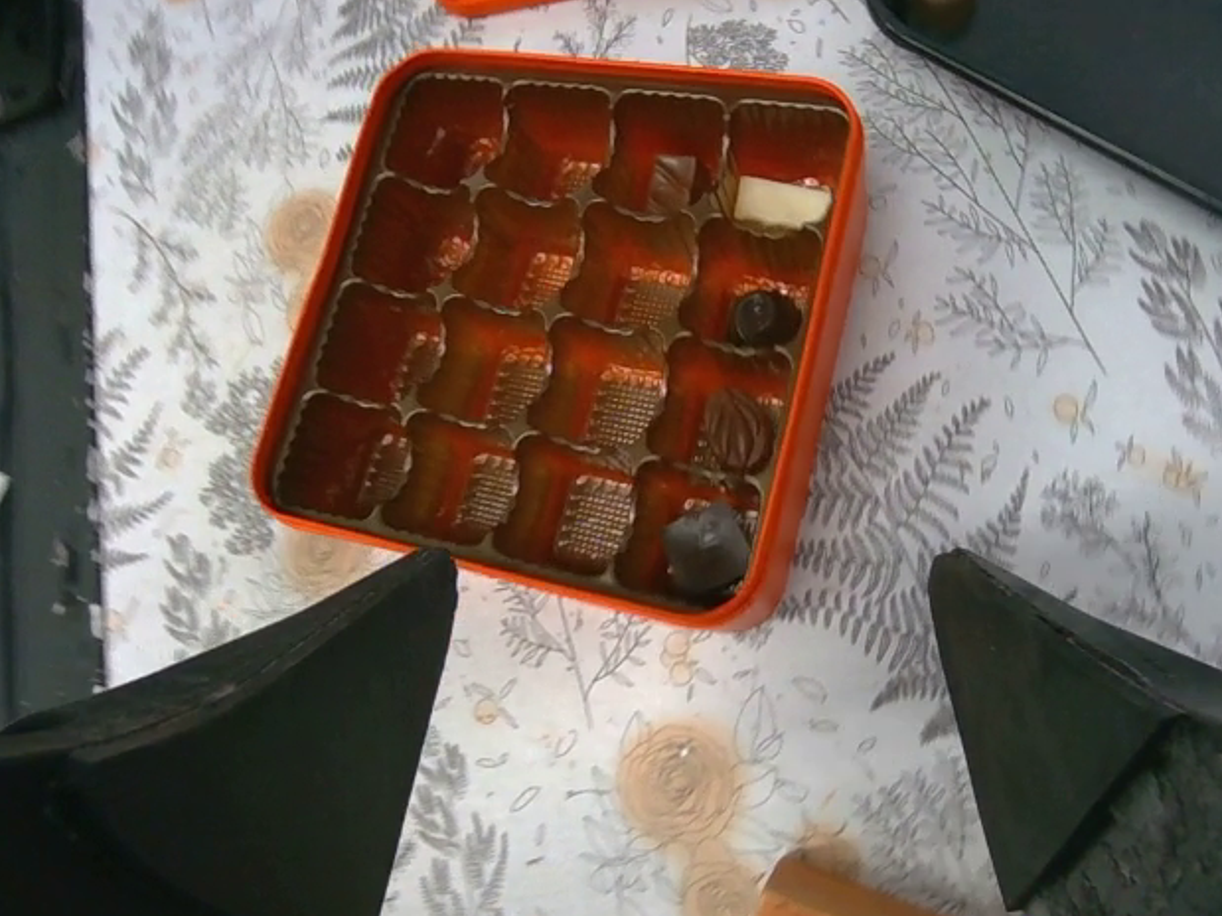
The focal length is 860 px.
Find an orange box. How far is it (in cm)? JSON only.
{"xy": [516, 372], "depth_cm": 31.6}
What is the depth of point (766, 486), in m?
0.261
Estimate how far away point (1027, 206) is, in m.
0.317
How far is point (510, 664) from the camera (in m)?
0.322
